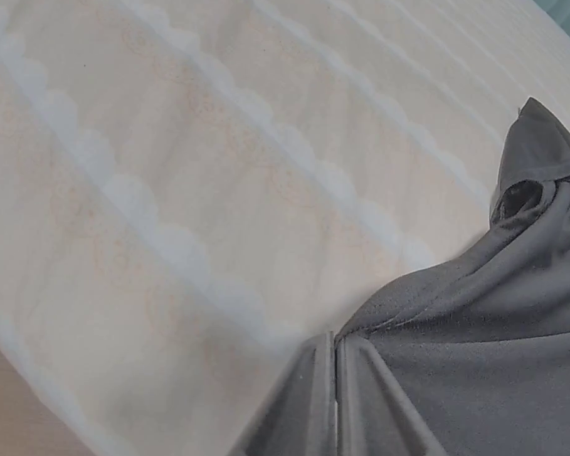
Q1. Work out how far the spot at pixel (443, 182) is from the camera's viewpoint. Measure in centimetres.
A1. Approx. 18.5 cm.

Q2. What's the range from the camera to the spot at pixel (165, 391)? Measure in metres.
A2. Approx. 0.111 m.

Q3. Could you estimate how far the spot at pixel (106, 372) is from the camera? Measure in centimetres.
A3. Approx. 10.7 cm.

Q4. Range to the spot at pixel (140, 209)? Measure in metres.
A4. Approx. 0.127 m.

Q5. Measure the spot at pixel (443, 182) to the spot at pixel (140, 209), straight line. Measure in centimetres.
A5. Approx. 16.7 cm.

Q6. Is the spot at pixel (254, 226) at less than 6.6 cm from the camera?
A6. No.

